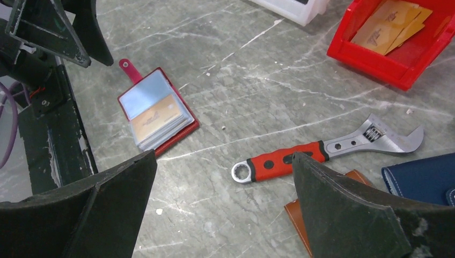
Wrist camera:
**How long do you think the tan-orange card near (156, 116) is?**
8.8 cm

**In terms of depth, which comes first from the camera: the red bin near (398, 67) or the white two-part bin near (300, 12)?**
The red bin

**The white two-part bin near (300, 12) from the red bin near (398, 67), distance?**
17.0 cm

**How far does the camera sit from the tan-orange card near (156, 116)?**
39.2 cm

